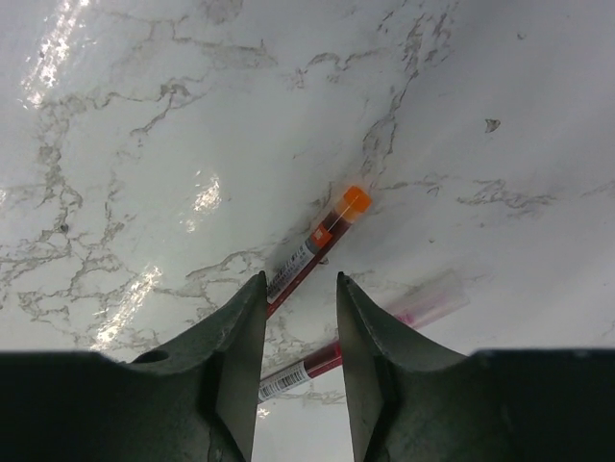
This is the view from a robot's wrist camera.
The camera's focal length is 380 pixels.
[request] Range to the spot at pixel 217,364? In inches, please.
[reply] 2.7 inches.
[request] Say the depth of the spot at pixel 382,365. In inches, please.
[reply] 2.6 inches.
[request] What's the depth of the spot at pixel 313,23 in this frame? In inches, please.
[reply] 4.3 inches.
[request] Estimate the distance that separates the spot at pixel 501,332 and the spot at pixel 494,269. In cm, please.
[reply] 4.4 centimetres.
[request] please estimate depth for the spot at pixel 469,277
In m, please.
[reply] 0.167 metres.
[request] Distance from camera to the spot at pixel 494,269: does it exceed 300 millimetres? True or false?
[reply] False.
